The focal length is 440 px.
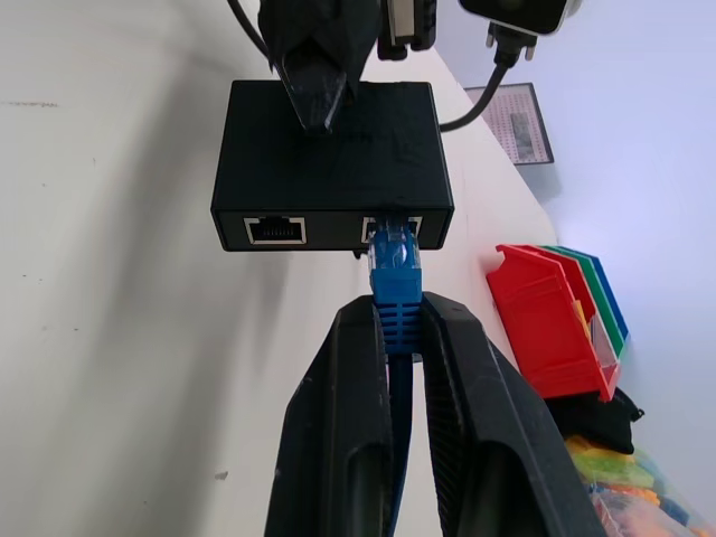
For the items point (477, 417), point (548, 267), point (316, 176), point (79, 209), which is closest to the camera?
point (477, 417)

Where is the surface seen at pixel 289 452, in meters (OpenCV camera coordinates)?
(-0.009, 0.026, 0.062)

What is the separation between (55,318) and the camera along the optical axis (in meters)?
0.145

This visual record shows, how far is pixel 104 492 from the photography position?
138 millimetres

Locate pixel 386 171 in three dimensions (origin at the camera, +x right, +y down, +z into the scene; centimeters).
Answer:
(1.0, -2.7, 12.3)

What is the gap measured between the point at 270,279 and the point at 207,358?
60 millimetres

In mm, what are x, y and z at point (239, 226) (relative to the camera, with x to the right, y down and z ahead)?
(-30, -11, 119)

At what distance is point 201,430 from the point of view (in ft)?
0.559

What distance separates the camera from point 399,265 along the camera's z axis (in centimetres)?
10.1

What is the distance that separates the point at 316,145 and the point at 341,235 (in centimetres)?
2.7

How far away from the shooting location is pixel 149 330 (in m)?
0.169

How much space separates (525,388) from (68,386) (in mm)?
140

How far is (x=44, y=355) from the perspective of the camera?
0.138 metres

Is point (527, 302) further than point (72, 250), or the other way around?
point (527, 302)

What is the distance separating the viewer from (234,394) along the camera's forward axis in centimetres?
18.8

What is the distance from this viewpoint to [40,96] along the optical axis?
0.561ft

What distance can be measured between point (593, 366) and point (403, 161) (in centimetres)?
41.1

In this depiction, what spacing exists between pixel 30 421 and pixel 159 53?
0.189m

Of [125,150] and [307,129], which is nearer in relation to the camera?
[307,129]

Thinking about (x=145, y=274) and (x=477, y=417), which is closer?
(x=477, y=417)

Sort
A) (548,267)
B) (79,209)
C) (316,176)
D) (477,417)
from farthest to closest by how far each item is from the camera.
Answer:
(548,267), (79,209), (316,176), (477,417)

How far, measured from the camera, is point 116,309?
16.2 centimetres

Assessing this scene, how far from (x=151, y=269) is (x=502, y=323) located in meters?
0.430
